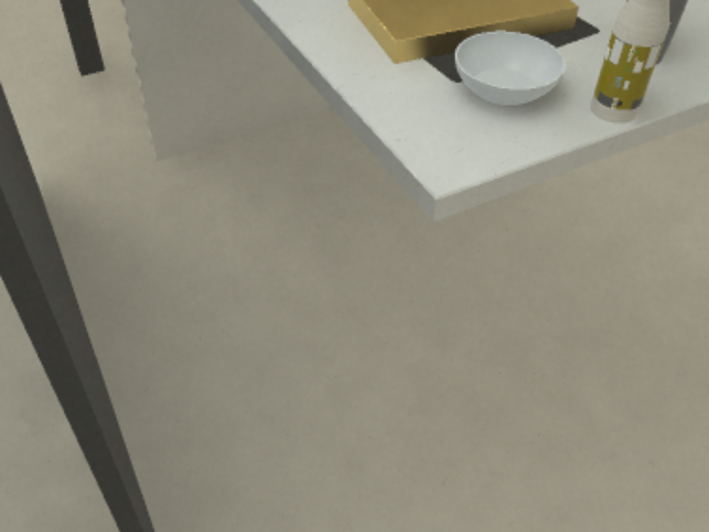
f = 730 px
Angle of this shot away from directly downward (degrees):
43
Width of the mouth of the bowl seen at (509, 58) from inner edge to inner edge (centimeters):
10.2
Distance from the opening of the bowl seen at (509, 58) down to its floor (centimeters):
3.1
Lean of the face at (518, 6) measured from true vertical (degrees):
89
